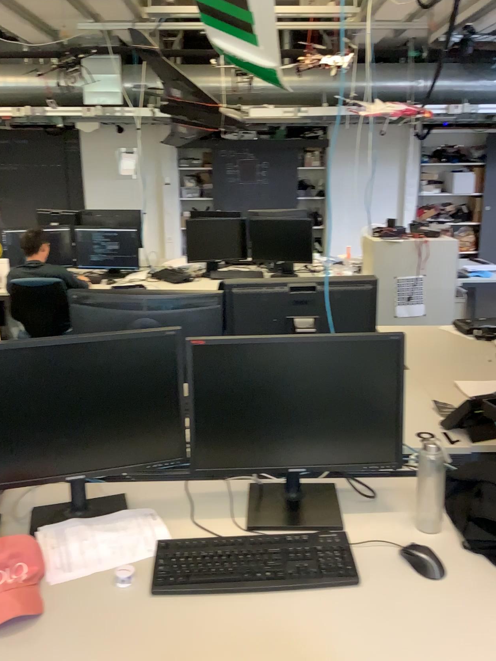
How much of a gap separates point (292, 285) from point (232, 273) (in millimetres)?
239

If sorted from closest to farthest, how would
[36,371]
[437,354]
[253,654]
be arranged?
[253,654] < [36,371] < [437,354]

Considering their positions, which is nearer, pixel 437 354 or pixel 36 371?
pixel 36 371

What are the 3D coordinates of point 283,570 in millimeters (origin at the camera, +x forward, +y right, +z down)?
(1422, 79, 533)

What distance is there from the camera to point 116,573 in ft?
4.70

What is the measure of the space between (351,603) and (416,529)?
0.34m

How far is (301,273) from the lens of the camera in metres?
2.33

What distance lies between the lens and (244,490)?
178 centimetres

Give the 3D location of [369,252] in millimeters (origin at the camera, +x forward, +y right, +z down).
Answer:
(4578, 886, -565)

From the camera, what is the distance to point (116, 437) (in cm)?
159

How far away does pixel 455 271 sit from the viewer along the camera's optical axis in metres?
4.63

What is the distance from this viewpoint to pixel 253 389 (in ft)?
5.28

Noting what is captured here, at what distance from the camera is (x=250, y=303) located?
2.22 m

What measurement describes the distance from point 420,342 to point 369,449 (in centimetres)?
168

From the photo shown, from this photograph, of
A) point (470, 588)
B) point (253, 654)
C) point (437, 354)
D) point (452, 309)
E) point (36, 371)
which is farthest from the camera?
point (452, 309)

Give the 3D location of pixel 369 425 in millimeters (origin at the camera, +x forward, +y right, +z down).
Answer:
(1633, 313, 244)

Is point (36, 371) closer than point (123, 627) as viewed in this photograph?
No

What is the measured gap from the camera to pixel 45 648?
1227mm

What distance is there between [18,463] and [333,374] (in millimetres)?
799

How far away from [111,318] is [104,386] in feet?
2.45

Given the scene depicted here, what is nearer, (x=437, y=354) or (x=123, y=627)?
(x=123, y=627)

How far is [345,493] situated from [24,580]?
853 mm

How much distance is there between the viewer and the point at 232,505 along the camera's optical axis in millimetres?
1716
